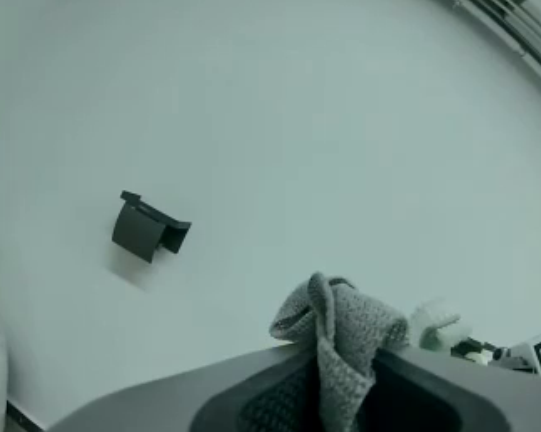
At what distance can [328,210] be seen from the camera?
74.4 centimetres

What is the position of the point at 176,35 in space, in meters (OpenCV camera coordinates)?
(-0.363, -0.626, 0.797)

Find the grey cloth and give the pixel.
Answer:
[334, 337]

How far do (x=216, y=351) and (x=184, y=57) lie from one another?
36.86 inches

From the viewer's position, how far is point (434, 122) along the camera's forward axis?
30.32 inches

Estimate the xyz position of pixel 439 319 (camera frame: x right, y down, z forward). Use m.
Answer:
(0.184, 0.120, 0.228)

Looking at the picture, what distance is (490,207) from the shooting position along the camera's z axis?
2.431 ft

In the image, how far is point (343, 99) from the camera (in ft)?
2.548

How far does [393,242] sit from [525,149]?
860 mm

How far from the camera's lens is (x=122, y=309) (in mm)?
725

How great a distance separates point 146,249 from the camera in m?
0.642

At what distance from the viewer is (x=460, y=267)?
72.4cm

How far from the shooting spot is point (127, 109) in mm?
774

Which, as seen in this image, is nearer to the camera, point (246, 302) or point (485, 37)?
point (246, 302)

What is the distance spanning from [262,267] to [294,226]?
0.152 metres

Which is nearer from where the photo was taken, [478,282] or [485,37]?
[478,282]

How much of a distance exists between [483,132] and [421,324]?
987 mm
